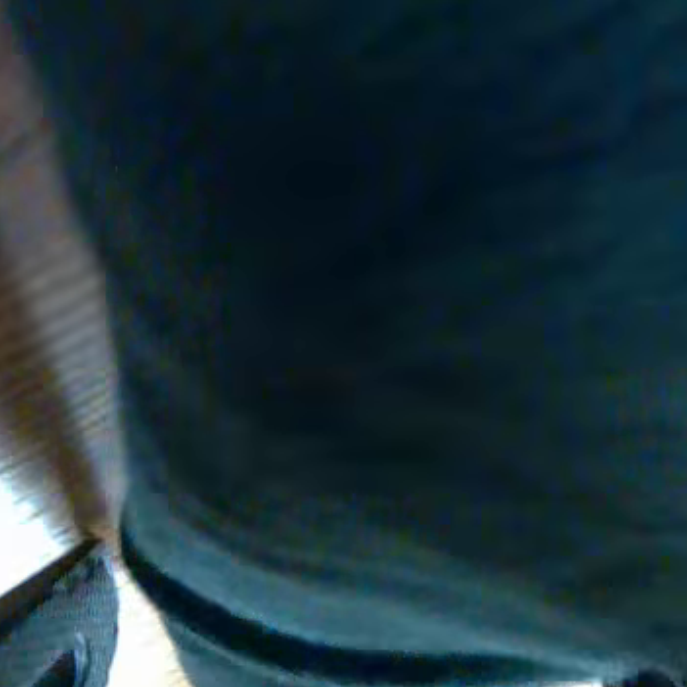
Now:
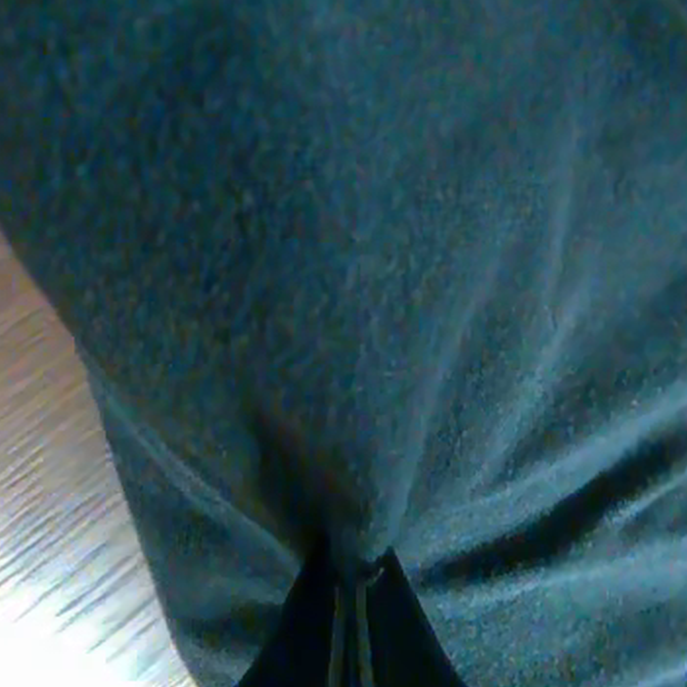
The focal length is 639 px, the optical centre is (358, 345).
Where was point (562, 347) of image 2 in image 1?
out of view
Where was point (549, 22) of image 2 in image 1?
out of view
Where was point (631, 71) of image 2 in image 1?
out of view
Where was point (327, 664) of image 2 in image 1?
on the gripper
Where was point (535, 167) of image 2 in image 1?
out of view
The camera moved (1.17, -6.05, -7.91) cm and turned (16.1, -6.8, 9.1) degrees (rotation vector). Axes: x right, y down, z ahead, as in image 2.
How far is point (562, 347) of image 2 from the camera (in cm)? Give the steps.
Match in image 1: out of view, so can't triangulate
Depth by eye ≈ 15.6 cm
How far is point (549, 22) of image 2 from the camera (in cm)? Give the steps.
Match in image 1: out of view, so can't triangulate
Depth by eye ≈ 13.1 cm
